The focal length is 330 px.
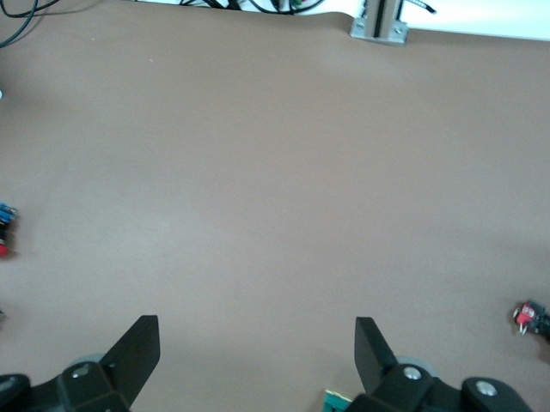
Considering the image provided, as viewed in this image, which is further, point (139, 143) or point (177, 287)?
point (139, 143)

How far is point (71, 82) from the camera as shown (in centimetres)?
56.7

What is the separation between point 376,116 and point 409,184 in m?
0.109

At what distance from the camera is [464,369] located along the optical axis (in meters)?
0.350

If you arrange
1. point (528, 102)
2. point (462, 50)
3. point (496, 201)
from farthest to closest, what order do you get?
point (462, 50) → point (528, 102) → point (496, 201)

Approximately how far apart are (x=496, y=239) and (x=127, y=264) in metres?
0.461

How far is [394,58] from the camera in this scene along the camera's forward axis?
492 mm

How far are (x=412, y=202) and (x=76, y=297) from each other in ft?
1.490

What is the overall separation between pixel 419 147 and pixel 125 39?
0.525 metres

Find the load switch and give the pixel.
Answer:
[337, 401]

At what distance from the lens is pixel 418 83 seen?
0.472m

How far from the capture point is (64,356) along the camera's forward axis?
1.354ft

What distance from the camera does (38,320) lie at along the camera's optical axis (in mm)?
433

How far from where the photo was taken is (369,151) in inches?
17.63

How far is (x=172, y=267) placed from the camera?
0.432 metres

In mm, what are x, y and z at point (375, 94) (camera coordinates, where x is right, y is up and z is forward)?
(141, 165, 475)

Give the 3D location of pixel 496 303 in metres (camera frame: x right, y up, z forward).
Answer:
(0.243, -0.104, 0.366)

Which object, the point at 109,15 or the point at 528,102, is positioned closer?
the point at 528,102
